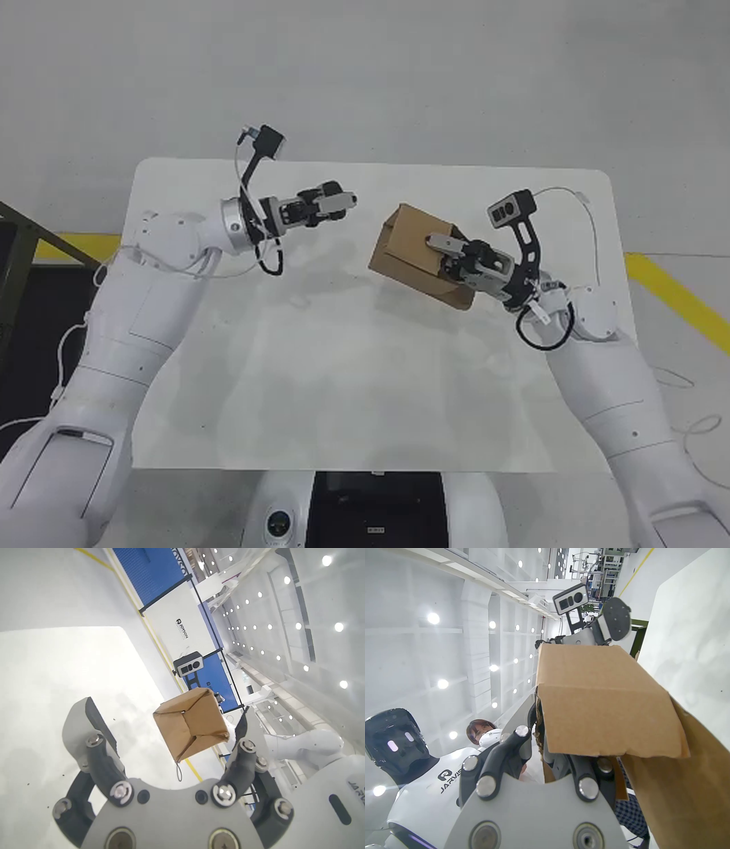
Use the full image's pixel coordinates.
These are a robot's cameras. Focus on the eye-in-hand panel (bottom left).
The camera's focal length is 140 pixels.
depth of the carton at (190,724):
199mm
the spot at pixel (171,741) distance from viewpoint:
190mm
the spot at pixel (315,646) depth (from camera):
3834mm
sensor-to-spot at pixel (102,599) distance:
1644mm
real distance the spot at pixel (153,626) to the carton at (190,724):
3122mm
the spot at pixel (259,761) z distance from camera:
73mm
